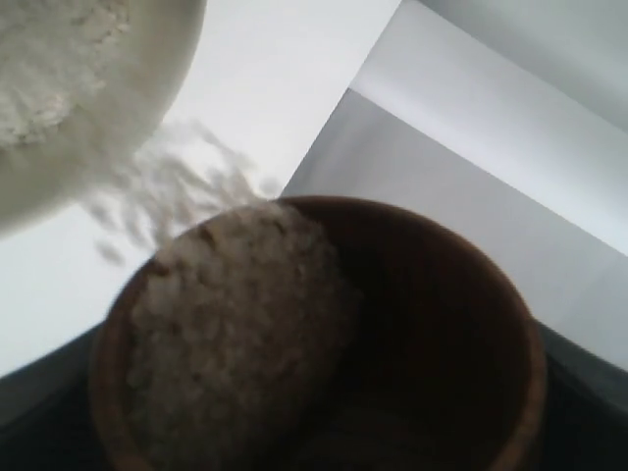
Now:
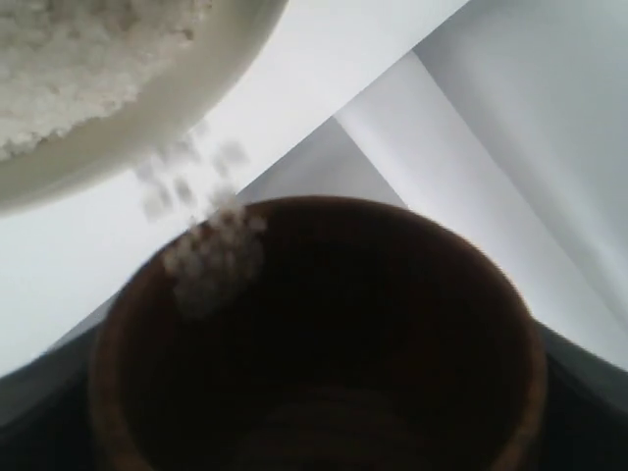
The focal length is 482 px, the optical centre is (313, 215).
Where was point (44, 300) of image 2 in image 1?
hidden
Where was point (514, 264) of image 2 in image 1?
[588, 172]
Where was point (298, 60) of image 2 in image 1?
[286, 36]
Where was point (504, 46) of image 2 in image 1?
out of view
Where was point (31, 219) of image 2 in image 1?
[90, 260]
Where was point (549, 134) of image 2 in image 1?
[583, 25]
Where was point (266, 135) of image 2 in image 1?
[286, 125]
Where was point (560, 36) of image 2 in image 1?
out of view
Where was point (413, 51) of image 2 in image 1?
out of view
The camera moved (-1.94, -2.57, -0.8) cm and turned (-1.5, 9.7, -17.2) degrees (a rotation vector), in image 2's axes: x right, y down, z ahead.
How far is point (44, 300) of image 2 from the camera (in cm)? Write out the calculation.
Same point in image 1: hidden, so can't triangulate
Estimated depth: about 32.2 cm
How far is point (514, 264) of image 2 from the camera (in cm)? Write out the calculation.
Same point in image 1: (588, 172)
Lens distortion: small
Without the rotation = (588, 172) rotated by (1.5, -9.7, 17.2) degrees = (492, 229)
Parallax in y = 229 - 264 = -35 px
Pixels from centre = 229 - 215 = 14 px
Depth = (focal length * move down - pixels from centre * move ahead) / parallax = (482 * (-2.57) - 14 * (-0.8)) / (-35) = (-1238.74 - (-11.2)) / (-35) = -1227.54 / (-35) = 35.1 cm
